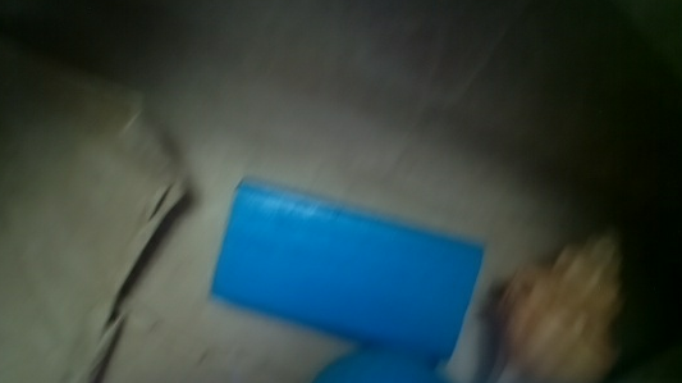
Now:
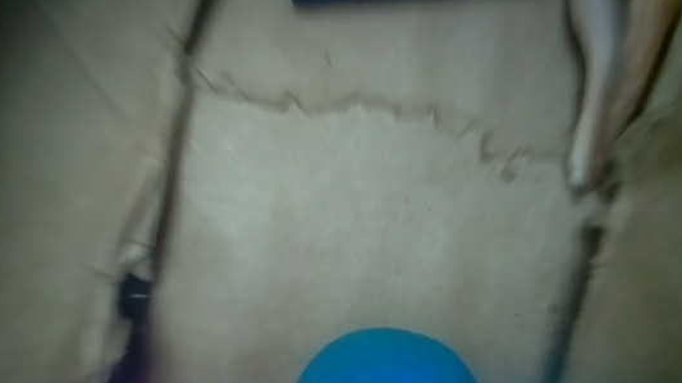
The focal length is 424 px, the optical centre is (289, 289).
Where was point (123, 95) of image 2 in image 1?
[60, 315]
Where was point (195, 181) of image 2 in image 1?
out of view
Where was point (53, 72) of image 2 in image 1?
[2, 272]
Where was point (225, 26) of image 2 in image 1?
[160, 278]
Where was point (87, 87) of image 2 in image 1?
[30, 297]
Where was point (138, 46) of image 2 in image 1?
[81, 276]
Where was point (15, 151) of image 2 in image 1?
out of view
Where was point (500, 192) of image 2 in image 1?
out of view
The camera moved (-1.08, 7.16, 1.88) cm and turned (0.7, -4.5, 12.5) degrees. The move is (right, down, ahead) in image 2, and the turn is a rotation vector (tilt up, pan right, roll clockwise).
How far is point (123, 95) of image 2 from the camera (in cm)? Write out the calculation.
Same point in image 1: (60, 315)
Lens distortion: small
With the camera's turn undone = (60, 315) rotated by (-0.7, 4.5, -12.5) degrees = (112, 363)
Parallax in y = 363 - 95 = 268 px
Pixels from centre = 363 - 289 = 74 px
Depth = (focal length * move down - pixels from centre * move ahead) / parallax = (424 * 7.16 - 74 * 1.88) / 268 = (3035.84 - 139.12) / 268 = 2896.72 / 268 = 10.8 cm
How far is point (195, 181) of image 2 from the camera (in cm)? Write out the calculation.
Same point in image 1: out of view, so can't triangulate
Depth by eye ~ 10.6 cm
